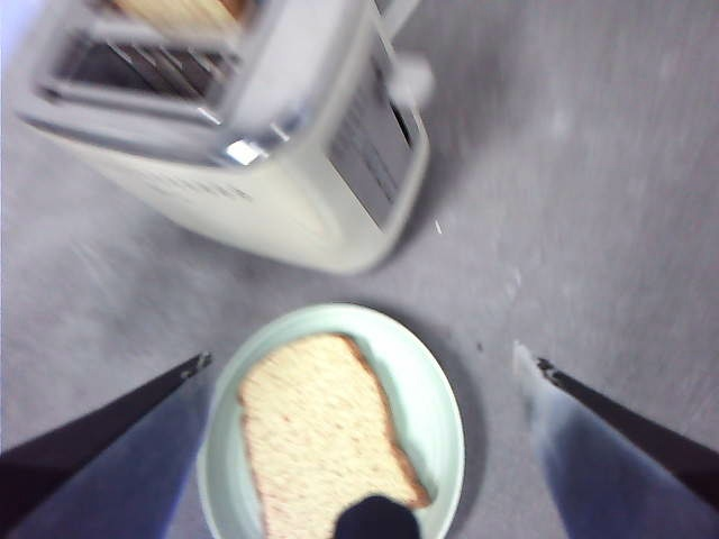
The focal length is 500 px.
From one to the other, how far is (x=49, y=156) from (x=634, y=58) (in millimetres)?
636

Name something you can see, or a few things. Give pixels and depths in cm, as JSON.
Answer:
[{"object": "bread", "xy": [316, 439], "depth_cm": 36.3}, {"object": "plate", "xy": [434, 393], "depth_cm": 35.7}]

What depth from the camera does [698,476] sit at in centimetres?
7.5

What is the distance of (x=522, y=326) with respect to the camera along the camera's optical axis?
1.195 feet

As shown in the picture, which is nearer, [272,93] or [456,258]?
[272,93]

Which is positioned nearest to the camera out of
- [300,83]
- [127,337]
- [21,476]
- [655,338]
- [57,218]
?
[21,476]

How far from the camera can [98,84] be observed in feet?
1.160

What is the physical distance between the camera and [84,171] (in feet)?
1.922

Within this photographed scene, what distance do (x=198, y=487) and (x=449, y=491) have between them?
19.9 centimetres

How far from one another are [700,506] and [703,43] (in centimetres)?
44.3

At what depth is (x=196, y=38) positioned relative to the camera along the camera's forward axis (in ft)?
1.012

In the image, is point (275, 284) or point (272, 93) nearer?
point (272, 93)

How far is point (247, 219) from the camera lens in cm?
34.1

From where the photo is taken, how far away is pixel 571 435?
10.6cm

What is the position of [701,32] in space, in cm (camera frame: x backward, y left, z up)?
(-40.0, -26.4, 18.7)

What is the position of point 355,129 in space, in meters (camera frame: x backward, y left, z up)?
(-0.300, 0.008, 0.082)

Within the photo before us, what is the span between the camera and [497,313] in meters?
0.373

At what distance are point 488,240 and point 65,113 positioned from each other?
305 millimetres
